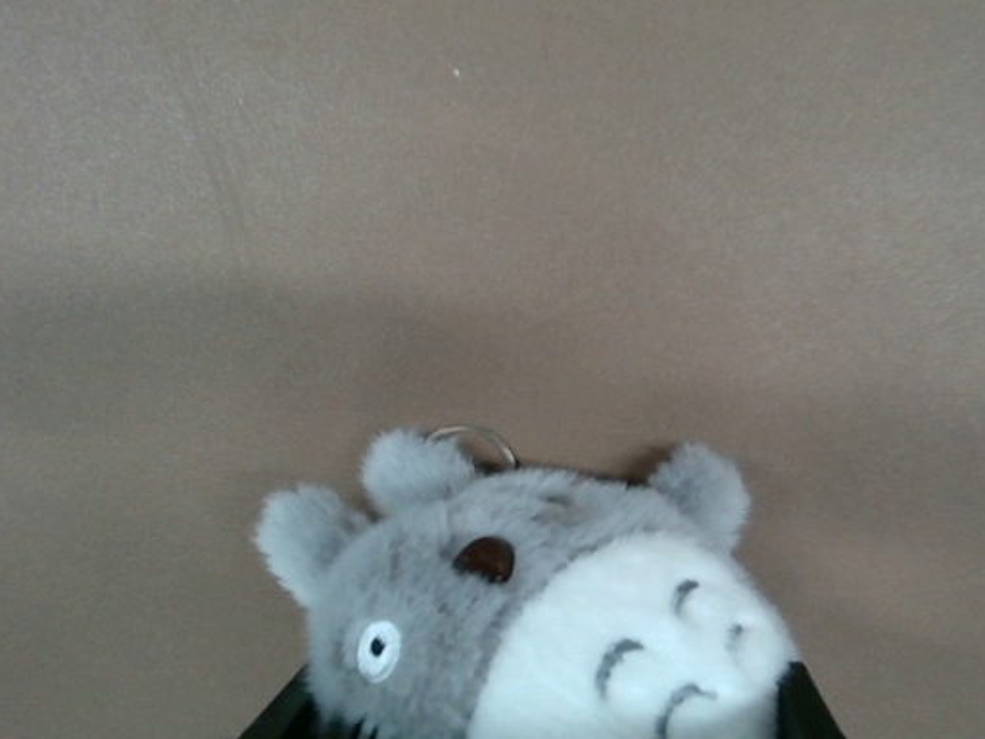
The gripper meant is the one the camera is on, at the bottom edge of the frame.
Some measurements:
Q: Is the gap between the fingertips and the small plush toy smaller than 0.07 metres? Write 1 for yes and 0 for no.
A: 1
